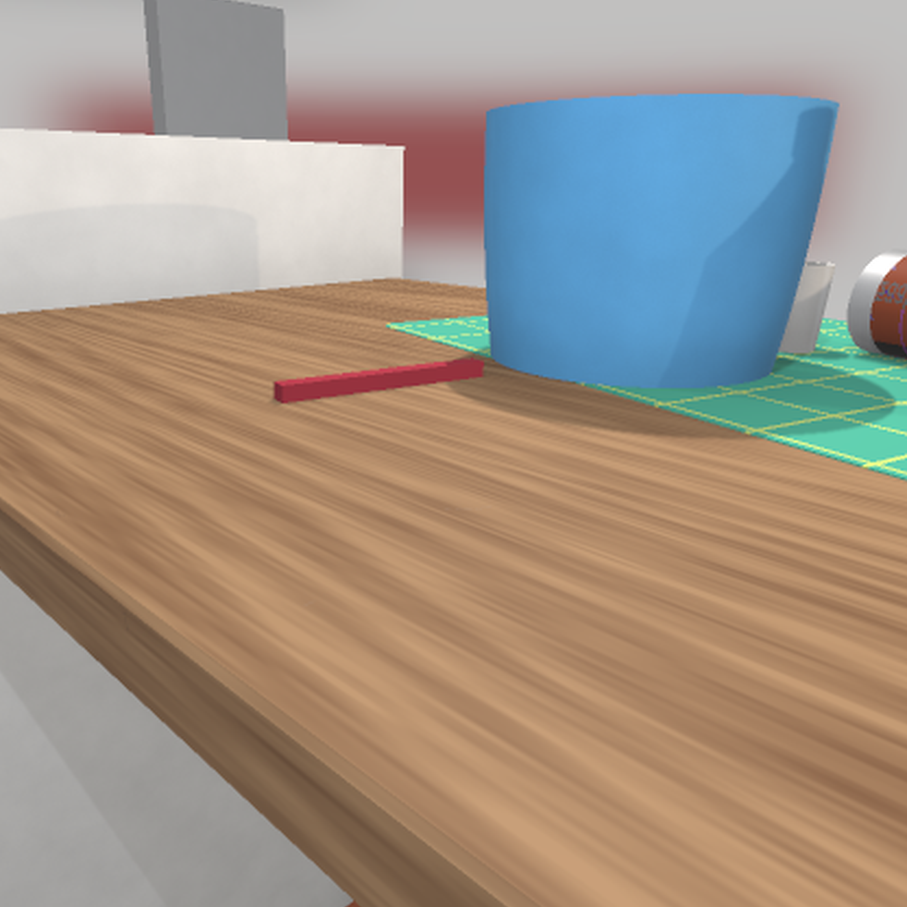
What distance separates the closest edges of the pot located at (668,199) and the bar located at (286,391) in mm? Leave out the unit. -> 22
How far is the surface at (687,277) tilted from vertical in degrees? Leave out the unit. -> 5
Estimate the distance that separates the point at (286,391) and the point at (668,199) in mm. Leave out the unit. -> 190
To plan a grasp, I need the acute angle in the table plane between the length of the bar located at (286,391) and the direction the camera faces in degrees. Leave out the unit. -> 54
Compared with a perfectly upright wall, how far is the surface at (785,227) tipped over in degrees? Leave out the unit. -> 3
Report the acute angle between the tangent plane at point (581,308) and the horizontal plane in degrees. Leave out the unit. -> 84
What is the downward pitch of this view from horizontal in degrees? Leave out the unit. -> 18
